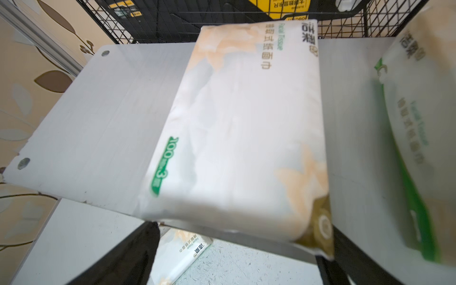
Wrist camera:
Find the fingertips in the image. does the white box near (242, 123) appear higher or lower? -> Higher
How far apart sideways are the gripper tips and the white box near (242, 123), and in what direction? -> Right: 0.5 centimetres
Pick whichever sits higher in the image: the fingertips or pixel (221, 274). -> The fingertips
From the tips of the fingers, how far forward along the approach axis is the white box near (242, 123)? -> Approximately 1.8 centimetres
